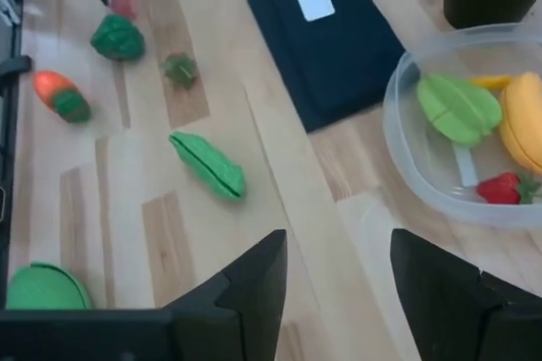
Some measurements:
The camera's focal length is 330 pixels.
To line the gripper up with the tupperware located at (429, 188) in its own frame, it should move 3.0 in to the right and 1.2 in down.
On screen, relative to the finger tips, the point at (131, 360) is lower.
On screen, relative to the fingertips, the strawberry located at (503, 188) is higher.
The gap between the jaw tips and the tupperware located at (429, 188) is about 5.9 in.
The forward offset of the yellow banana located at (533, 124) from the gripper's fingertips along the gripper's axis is 6.5 in.
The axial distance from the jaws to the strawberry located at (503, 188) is 5.4 in.
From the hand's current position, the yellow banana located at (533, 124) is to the right.
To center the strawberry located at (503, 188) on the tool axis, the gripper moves 5.3 in to the right and 1.3 in down.
